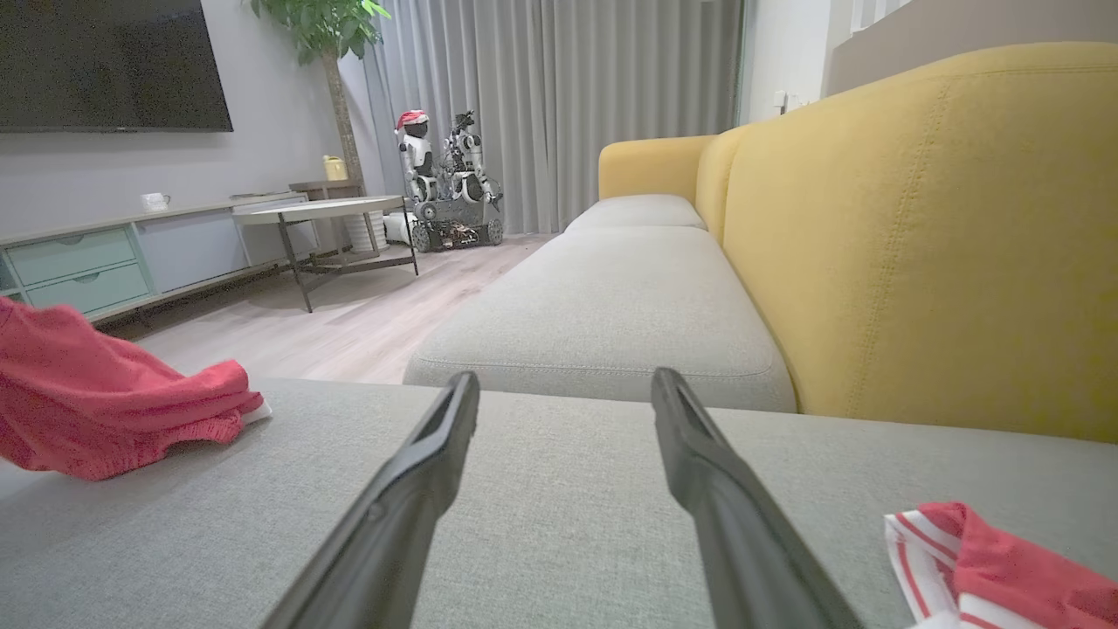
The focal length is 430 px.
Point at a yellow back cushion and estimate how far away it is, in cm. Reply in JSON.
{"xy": [921, 238], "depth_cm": 38.7}
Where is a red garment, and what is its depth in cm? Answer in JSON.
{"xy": [99, 404], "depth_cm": 30.5}
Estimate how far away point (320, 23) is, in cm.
282.5
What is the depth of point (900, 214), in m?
0.40
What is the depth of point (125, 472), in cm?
34.3
